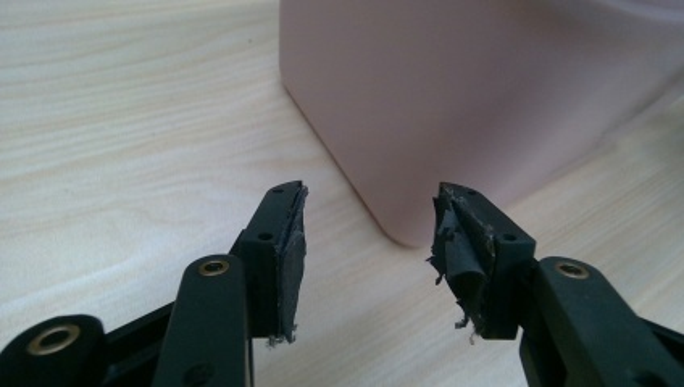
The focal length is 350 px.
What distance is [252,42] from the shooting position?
239 mm

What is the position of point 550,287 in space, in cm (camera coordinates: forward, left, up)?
(6.6, -3.9, -1.8)

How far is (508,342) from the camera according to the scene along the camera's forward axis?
0.522 ft

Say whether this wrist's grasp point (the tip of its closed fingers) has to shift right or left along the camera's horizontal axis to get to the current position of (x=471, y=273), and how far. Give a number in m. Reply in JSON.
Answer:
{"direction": "right", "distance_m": 0.020}

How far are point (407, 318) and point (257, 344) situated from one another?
6.6 cm

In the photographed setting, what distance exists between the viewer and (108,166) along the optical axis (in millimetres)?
170

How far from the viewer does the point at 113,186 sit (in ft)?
0.544

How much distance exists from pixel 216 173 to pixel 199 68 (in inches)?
3.19

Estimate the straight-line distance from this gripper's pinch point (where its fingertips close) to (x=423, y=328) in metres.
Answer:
0.072

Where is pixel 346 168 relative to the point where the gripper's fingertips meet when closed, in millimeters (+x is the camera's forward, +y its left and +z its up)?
(71, 7, 21)

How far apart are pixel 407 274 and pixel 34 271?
15.8cm

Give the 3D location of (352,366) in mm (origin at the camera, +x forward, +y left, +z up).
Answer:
(142, -4, -71)

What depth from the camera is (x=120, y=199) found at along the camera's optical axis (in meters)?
0.163

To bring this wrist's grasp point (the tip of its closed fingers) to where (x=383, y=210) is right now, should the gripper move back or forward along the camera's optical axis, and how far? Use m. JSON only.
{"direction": "forward", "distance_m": 0.055}

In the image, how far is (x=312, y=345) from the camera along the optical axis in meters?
0.144

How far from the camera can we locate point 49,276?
0.140 metres

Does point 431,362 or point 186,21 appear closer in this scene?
point 431,362

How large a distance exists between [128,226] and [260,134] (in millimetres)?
81

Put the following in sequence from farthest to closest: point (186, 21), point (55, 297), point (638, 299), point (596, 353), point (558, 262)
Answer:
1. point (186, 21)
2. point (638, 299)
3. point (55, 297)
4. point (558, 262)
5. point (596, 353)

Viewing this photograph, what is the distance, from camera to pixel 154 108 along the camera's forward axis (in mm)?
194

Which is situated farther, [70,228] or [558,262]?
[70,228]

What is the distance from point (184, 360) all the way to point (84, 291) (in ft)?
0.400

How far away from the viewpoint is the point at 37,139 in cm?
17.2

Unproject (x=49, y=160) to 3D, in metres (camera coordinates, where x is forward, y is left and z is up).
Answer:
(0.167, 0.141, 0.016)

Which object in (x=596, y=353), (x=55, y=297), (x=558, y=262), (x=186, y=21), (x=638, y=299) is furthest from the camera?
(x=186, y=21)

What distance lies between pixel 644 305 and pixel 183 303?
0.228m
